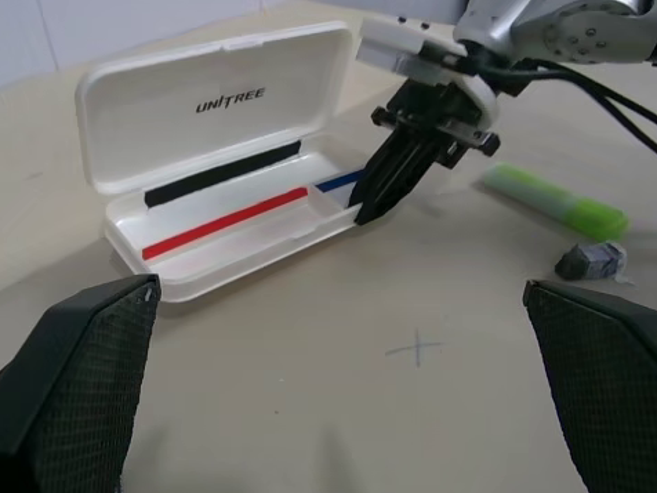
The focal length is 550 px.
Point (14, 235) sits 0.39m from the camera.
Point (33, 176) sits 0.46m from the camera.
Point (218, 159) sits 0.38m from the camera.
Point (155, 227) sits 0.37m from the camera.
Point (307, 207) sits 0.40m from the camera.
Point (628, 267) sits 0.35m from the camera.
